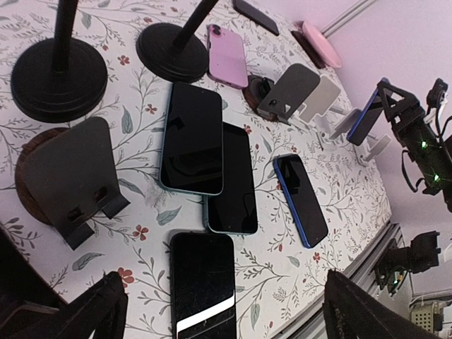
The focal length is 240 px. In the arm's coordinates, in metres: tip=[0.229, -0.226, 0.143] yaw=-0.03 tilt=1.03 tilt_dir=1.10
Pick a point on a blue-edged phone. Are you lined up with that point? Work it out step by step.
Blue-edged phone: at (305, 208)
Going straight down, the gripper lands at: (137, 276)
Offset right in the image ≈ 0.241 m
Offset up in the image ≈ 0.100 m
Image right, in the arm's axes = (cos(yaw), sin(yaw)) = (cos(-0.03), sin(-0.03)) = (1.000, -0.030)
Image up, in the arm's axes = (-sin(yaw), cos(yaw)) = (0.030, 1.000)
Move = offset right * image right + offset up * image up = 0.241 * (1.000, -0.030) + 0.100 * (0.030, 1.000) = (0.244, 0.093) m
New position = tip + move = (0.229, -0.226) + (0.244, 0.093) = (0.473, -0.133) m
Length of the move = sqrt(0.244^2 + 0.093^2) = 0.261 m
Lined up (within 0.02 m)? 0.261 >= 0.02, so no
